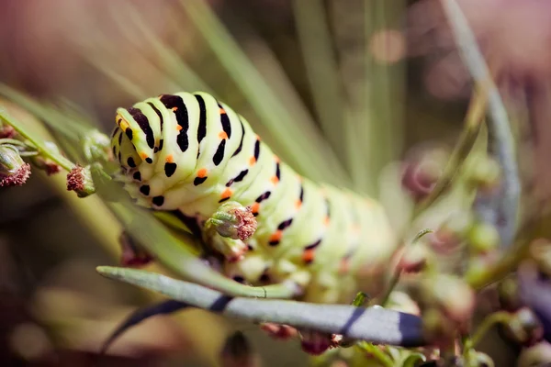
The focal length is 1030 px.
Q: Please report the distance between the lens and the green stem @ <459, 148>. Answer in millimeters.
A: ~85 mm
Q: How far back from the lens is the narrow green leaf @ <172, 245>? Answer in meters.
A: ~0.070 m
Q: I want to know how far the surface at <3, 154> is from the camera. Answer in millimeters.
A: ~65 mm
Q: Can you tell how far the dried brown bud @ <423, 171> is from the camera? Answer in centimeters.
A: ~10.3 cm
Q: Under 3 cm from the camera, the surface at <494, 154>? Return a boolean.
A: false
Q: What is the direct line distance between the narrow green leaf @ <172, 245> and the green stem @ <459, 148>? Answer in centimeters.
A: ~2.8 cm
